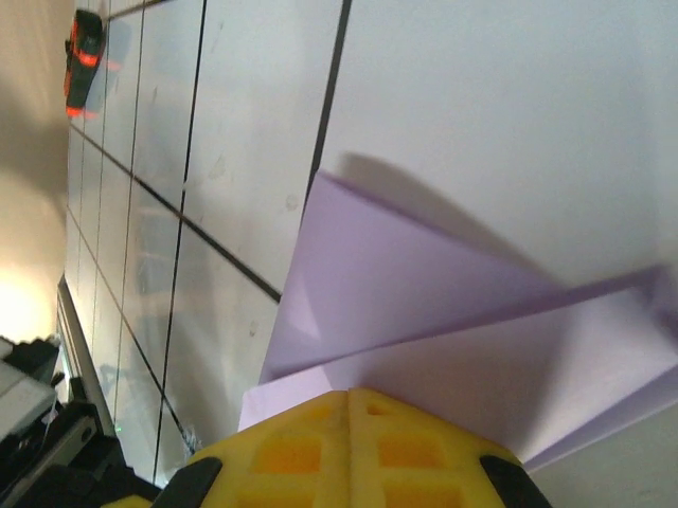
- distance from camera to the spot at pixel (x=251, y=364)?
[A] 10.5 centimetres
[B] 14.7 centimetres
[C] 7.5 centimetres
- B
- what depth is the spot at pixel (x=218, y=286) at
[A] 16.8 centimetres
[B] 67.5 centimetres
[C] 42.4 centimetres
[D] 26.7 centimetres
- A
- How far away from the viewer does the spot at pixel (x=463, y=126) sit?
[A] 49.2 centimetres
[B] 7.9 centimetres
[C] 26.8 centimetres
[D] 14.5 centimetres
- B
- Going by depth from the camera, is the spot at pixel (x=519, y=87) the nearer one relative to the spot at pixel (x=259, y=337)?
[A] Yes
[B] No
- A
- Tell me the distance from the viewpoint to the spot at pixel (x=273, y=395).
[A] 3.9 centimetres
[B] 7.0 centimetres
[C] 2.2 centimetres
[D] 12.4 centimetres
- D
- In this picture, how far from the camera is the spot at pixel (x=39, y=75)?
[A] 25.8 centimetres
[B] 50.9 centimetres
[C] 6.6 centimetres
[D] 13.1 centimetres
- B
